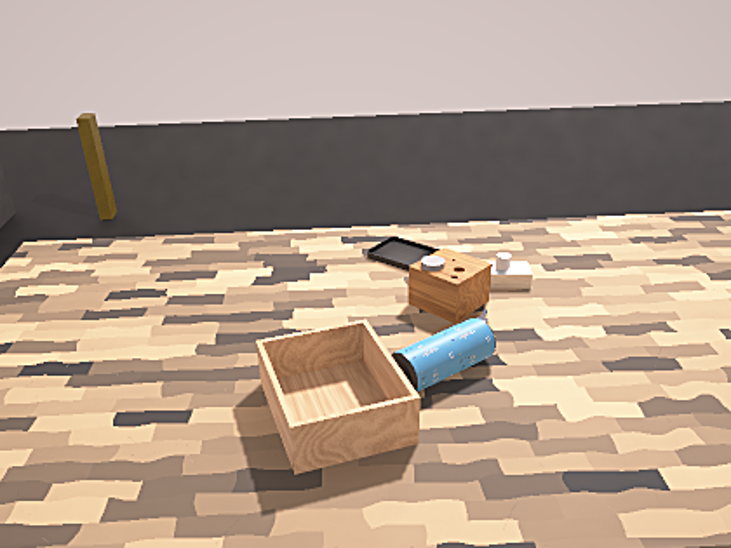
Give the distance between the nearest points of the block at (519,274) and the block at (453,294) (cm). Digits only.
3.0
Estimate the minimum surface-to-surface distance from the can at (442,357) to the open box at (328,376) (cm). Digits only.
0.7
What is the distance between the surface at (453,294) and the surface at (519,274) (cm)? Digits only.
14.7
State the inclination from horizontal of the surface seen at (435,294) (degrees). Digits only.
90
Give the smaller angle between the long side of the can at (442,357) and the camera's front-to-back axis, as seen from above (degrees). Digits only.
54
